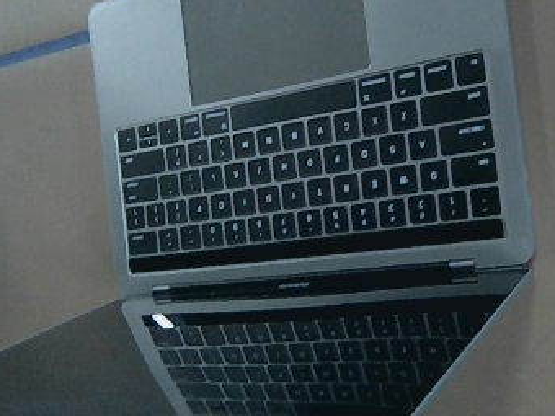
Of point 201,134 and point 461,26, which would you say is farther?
point 201,134

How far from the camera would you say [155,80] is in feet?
1.77

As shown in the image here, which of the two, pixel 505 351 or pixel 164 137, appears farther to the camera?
pixel 164 137

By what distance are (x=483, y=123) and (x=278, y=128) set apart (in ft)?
0.45

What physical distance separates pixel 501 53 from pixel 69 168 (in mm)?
347

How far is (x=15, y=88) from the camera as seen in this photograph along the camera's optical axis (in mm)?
632

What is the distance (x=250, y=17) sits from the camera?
494mm

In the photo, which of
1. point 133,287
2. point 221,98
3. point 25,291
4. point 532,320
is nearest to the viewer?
point 532,320

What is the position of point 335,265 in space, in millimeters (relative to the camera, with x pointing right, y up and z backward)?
(35, -35, -461)

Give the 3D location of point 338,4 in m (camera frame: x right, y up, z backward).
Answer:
(0.037, 0.124, -0.458)

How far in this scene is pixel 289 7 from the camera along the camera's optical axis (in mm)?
477

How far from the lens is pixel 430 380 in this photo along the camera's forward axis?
0.27 meters

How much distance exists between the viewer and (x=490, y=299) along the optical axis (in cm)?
35.7

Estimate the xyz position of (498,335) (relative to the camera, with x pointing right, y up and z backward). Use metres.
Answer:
(0.124, -0.072, -0.412)

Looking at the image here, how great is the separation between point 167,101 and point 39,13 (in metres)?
0.16

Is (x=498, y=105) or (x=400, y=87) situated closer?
(x=498, y=105)

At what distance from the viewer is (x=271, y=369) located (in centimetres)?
33.2

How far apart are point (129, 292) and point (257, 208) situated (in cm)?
12.8

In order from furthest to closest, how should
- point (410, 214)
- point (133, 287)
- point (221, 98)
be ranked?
point (133, 287), point (221, 98), point (410, 214)

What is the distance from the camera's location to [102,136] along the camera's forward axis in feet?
1.86

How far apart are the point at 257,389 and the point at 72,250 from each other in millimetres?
327

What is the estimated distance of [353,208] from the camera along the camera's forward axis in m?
0.45

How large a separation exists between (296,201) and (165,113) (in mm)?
122
